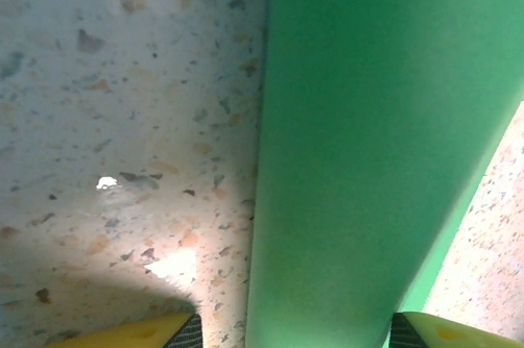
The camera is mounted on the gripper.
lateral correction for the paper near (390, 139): 1.6 cm right
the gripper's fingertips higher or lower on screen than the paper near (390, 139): lower
